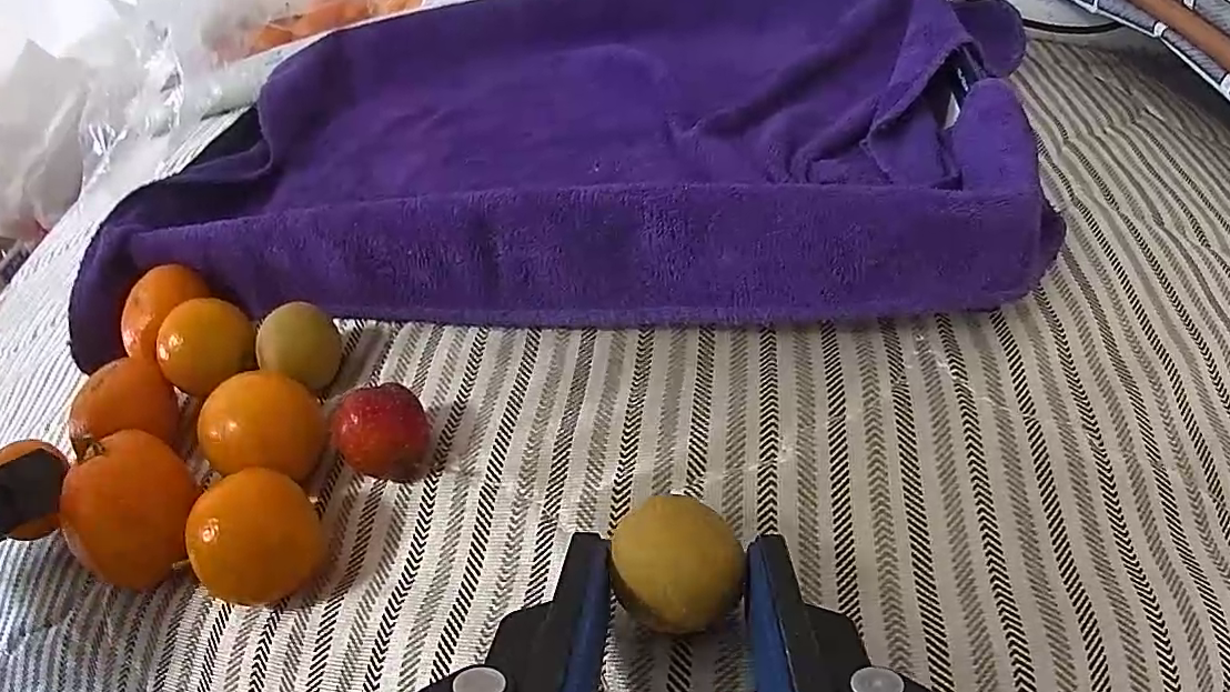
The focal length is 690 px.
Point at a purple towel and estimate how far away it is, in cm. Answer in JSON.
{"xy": [618, 158], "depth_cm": 23.5}
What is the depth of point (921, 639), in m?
0.115
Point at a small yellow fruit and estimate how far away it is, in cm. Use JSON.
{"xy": [675, 561], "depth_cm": 10.8}
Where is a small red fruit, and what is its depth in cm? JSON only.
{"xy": [381, 429], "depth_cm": 14.6}
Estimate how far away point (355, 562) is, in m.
0.143
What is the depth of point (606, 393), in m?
0.168
